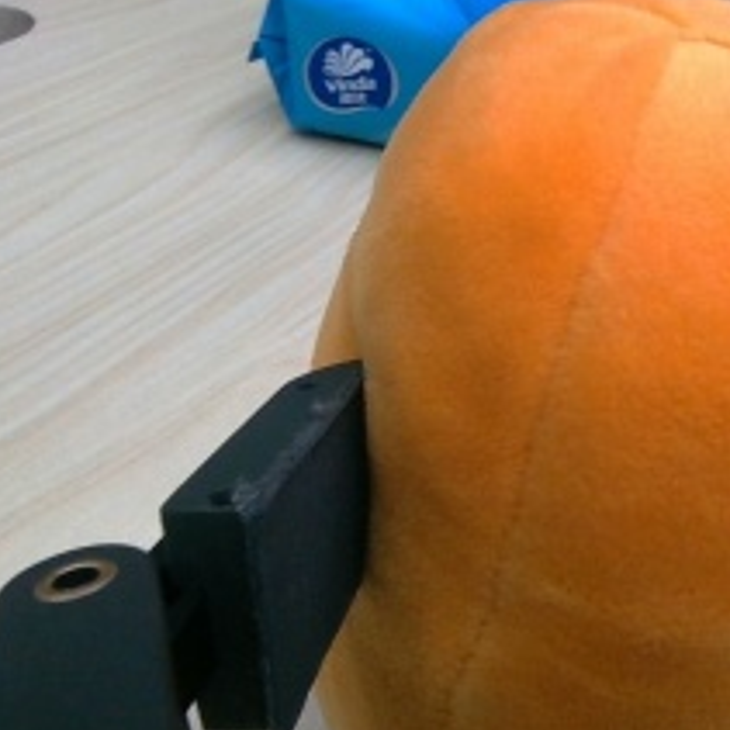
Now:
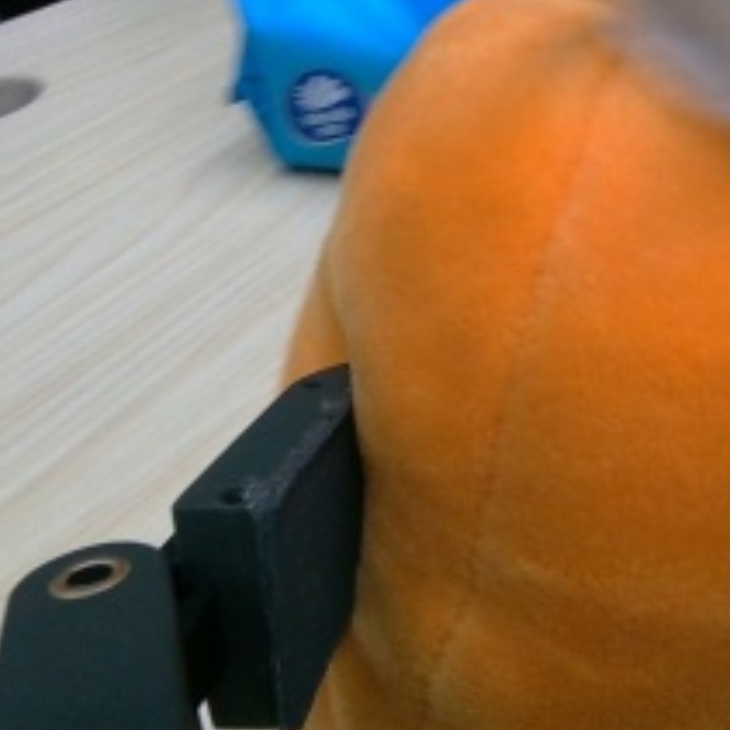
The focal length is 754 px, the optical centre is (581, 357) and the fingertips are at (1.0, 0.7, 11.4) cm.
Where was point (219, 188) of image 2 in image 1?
[230, 143]
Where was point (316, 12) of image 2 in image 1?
out of view
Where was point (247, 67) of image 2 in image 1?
[269, 26]
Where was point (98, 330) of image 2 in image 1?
[109, 271]
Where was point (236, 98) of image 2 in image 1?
[253, 56]
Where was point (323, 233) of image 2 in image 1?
[348, 227]
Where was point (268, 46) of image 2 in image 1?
[295, 8]
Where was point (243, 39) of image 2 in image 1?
out of view
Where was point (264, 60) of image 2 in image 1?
[289, 22]
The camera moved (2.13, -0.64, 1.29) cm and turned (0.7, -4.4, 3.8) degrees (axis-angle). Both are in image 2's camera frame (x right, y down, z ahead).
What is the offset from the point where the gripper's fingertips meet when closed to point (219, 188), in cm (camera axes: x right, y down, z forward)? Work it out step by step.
In image 1: (230, 143)
Lens distortion: small
Without the rotation = (230, 143) rotated by (-0.7, 4.4, -3.8) degrees = (287, 181)
Shift in x = 287 - 219 = 68 px
Pixels from centre = 287 - 581 = -294 px
Depth = (focal length × move right - pixels from centre × move ahead) / shift = (754 × 2.13 - (-294) × 1.29) / 68 = (1606.02 - (-379.26)) / 68 = 1985.28 / 68 = 29.2 cm
Right of the camera = (x - centre x) × depth / focal length = (219 - 581) × 29.2 / 754 = -14.0 cm
Down from the camera = (y - centre y) × depth / focal length = (188 - 357) × 29.2 / 754 = -6.5 cm
Offset = (right, down, depth) - fingertips = (-14.0, -6.5, 29.2) - (1.0, 0.7, 11.4) = (-15.0, -7.2, 17.8) cm
Between the fingers? no
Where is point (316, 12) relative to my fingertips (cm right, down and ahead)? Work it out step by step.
In image 1: out of view, so can't triangulate
Depth ≈ 26.2 cm
Right of the camera = (x - centre x) × depth / focal length = (316 - 581) × 26.2 / 754 = -9.2 cm
Down from the camera = (y - centre y) × depth / focal length = (12 - 357) × 26.2 / 754 = -12.0 cm
Offset = (right, down, depth) - fingertips = (-9.2, -12.0, 26.2) - (1.0, 0.7, 11.4) = (-10.2, -12.7, 14.8) cm
Between the fingers? no
